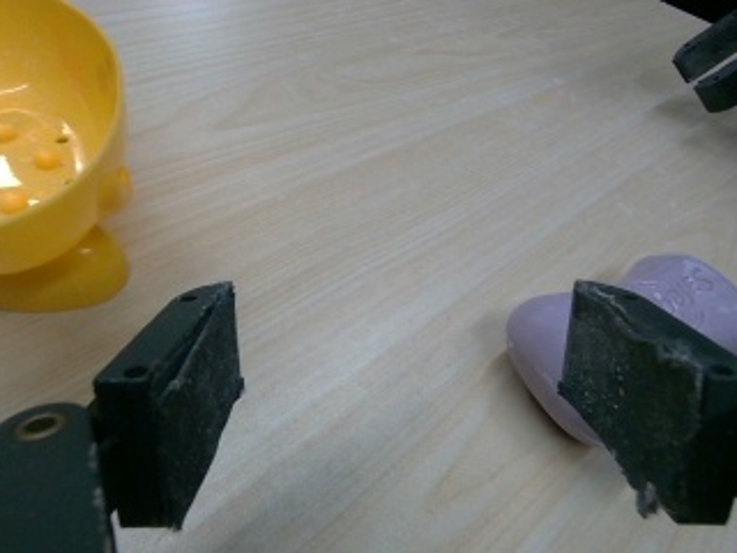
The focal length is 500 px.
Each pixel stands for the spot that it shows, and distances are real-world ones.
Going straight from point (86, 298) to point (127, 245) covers three centimetres.
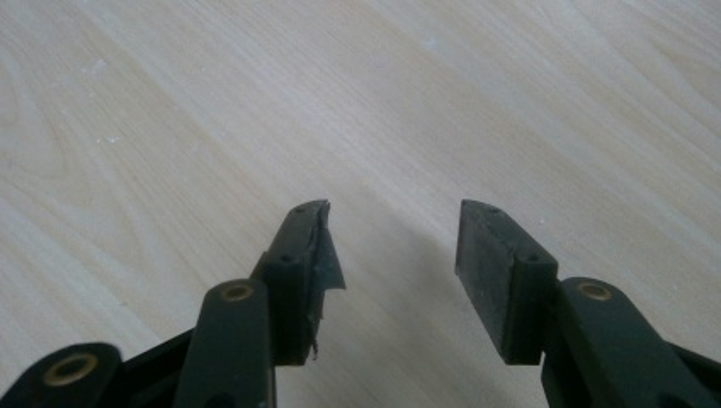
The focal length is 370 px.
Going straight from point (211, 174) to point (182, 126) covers two centimetres.
